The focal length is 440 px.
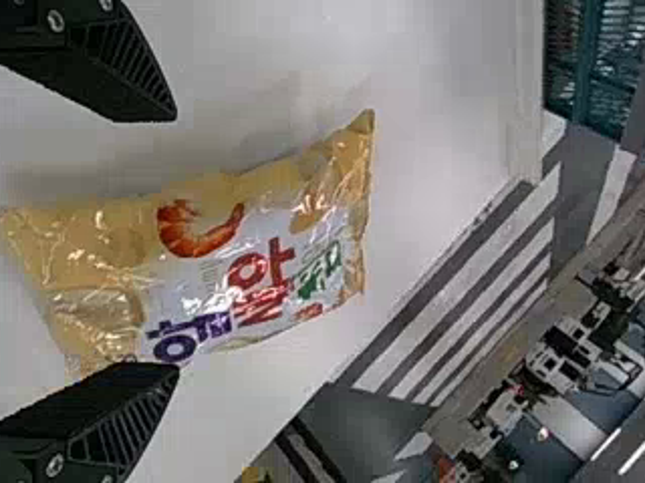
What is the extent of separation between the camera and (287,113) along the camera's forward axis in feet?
1.051

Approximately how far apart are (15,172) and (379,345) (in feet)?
9.599

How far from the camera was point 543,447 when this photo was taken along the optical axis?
1191.1 centimetres

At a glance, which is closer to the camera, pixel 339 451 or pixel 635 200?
pixel 339 451

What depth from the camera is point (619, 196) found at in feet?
17.512

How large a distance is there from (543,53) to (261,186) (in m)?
0.337

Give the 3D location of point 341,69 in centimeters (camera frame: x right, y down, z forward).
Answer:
(1.5, -12.9, 32.6)

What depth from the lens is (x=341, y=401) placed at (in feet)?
10.539

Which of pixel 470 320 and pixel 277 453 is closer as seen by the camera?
pixel 277 453

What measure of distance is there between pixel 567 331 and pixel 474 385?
2.935 metres

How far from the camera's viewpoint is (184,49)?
247 millimetres

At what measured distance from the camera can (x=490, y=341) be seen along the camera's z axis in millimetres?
5542

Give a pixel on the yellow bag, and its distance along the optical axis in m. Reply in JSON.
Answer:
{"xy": [206, 262], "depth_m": 0.260}

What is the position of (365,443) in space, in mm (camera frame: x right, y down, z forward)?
(452, 2103, 4520)

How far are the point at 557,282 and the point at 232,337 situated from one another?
21.327 ft

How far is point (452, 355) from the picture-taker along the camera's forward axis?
4604 millimetres

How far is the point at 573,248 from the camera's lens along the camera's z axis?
5429mm

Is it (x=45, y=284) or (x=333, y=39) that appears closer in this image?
(x=45, y=284)
